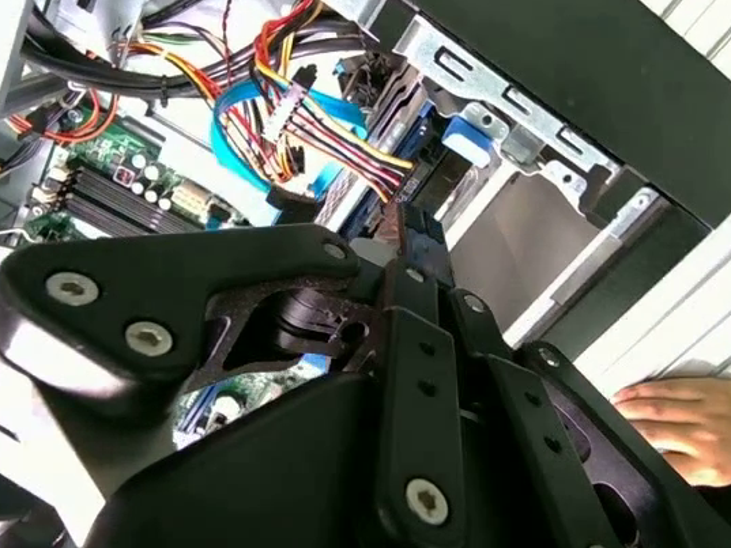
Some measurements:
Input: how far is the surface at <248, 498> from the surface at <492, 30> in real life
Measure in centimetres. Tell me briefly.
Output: Around 13.6 centimetres, point to point.
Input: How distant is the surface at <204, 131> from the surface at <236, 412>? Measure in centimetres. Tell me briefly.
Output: Estimated: 21.7 centimetres.
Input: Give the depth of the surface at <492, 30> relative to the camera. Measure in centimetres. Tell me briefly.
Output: That's 14.8 centimetres.
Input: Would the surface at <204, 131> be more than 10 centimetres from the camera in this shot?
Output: yep
